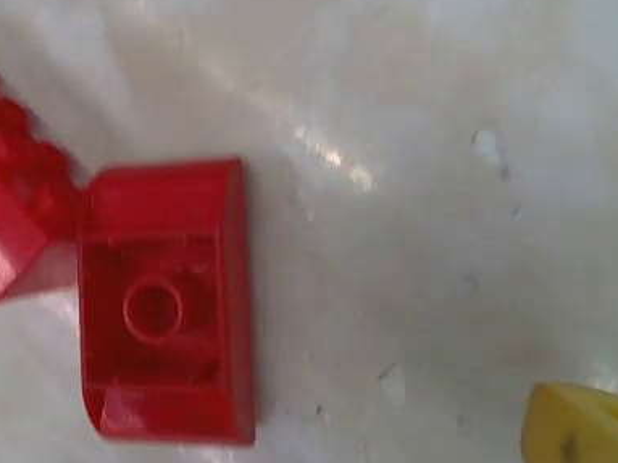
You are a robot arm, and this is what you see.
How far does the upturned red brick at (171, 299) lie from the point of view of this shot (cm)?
approx. 13.3 centimetres
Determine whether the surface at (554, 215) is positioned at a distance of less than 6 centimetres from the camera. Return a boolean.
false
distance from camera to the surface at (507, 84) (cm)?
approx. 13.7 centimetres
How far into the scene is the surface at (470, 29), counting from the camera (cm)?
approx. 13.8 centimetres
